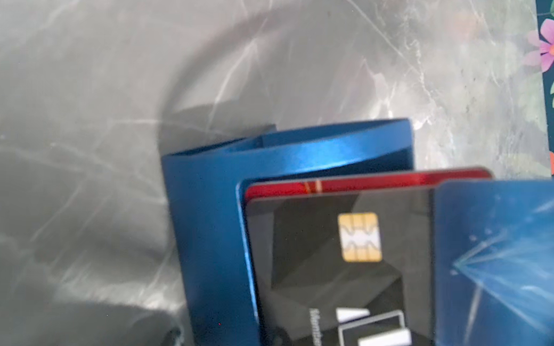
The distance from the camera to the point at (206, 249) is nine centimetres.
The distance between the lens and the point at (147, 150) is nine centimetres.
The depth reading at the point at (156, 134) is nine centimetres.
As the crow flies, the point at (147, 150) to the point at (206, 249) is three centimetres.
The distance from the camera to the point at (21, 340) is seven centimetres.
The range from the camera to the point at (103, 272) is eight centimetres.
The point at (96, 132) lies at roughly eight centimetres from the camera.
